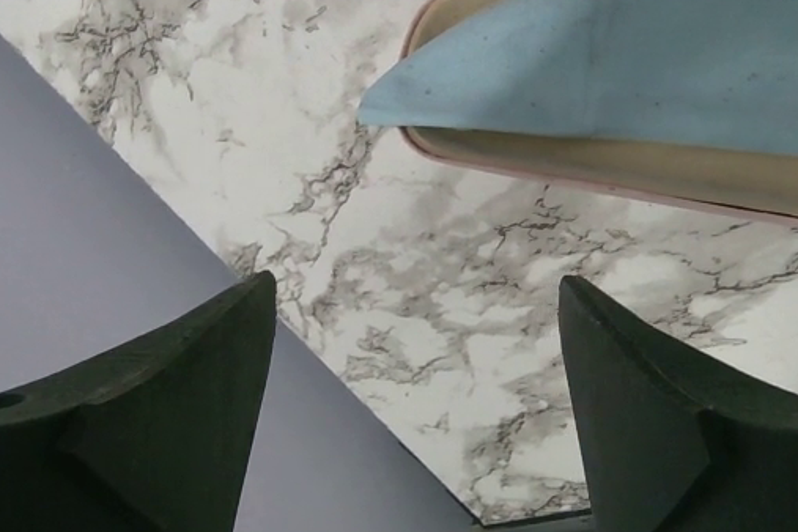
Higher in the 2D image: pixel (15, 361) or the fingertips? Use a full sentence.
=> In the 2D image, the fingertips appear higher than pixel (15, 361).
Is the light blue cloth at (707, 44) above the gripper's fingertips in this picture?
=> Yep.
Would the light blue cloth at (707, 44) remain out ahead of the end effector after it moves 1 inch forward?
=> Yep.
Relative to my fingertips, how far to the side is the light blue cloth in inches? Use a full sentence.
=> The side-to-side move that centers the gripper on the light blue cloth is 3.1 inches right.
